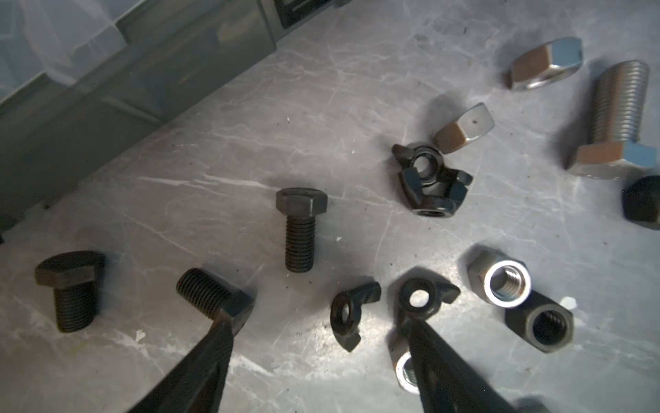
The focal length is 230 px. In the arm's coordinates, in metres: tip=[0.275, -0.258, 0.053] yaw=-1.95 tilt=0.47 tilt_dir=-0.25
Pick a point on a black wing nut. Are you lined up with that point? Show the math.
Black wing nut: pixel (351, 311)
Going straight down, the gripper lands at: (324, 295)
Error right in the image ≈ 0.015 m
Error up in the image ≈ -0.002 m
Image right, in the arm's axes = (cos(yaw), sin(yaw)) = (cos(-1.95), sin(-1.95)) = (-0.370, -0.929)
Image up, in the arm's axes = (-sin(yaw), cos(yaw)) = (0.929, -0.370)
Move = error right × image right + error up × image up = 0.015 × (-0.370, -0.929) + (-0.002) × (0.929, -0.370) = (-0.007, -0.013) m
New position = tip + move = (0.275, -0.258) + (-0.007, -0.013) = (0.268, -0.271) m
Distance to move = √((-0.007)² + (-0.013)²) = 0.015 m
Lined up (within 0.02 m)? 0.015 < 0.02, so yes
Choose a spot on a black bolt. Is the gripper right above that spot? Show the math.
Black bolt: pixel (213, 296)
Going straight down, the gripper lands at: (324, 295)
Error right in the image ≈ -0.058 m
Error up in the image ≈ 0.004 m
Image right, in the arm's axes = (cos(yaw), sin(yaw)) = (cos(-1.95), sin(-1.95)) = (-0.370, -0.929)
Image up, in the arm's axes = (-sin(yaw), cos(yaw)) = (0.929, -0.370)
Move = error right × image right + error up × image up = -0.058 × (-0.370, -0.929) + 0.004 × (0.929, -0.370) = (0.025, 0.052) m
New position = tip + move = (0.275, -0.258) + (0.025, 0.052) = (0.300, -0.206) m
Distance to move = √(0.025² + 0.052²) = 0.058 m
Lined up (within 0.02 m)? 0.058 ≥ 0.02, so no
